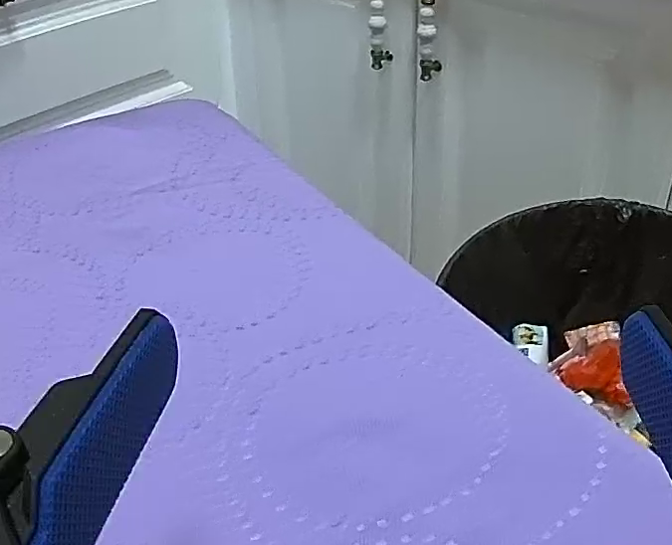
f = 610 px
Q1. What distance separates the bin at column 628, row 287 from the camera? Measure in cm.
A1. About 51.6 centimeters.

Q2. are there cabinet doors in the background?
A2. yes, white ones

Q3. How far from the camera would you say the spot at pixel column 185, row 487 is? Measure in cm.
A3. About 23.1 centimeters.

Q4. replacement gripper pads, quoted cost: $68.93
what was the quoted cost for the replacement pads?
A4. The quoted cost was $68.93.

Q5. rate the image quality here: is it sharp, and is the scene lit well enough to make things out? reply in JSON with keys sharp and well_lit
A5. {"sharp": false, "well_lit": true}

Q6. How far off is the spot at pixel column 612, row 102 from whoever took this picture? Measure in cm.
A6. Depth: 55.6 centimeters.

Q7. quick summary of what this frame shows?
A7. Two blue-padded gripper fingers over a purple, dot-patterned covered surface, with white cabinet doors behind and a black bin of trash on the right.

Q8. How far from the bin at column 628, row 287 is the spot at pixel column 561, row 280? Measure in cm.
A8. It's about 6.4 centimeters.

